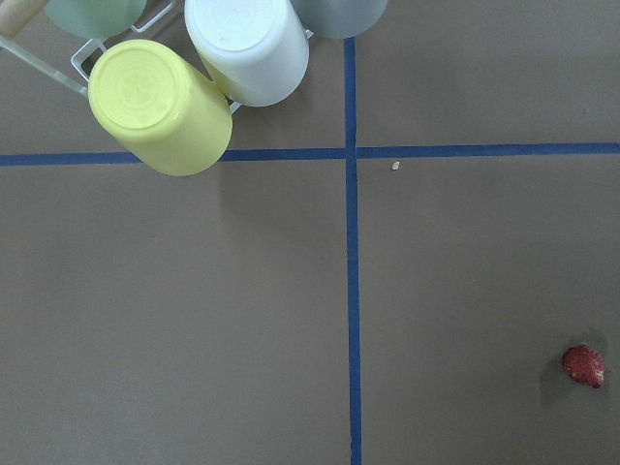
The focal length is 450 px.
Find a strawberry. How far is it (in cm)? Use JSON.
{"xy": [582, 362], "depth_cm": 36.6}
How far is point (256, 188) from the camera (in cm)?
39.8
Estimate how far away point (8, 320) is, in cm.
40.3
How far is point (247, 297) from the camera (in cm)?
39.8
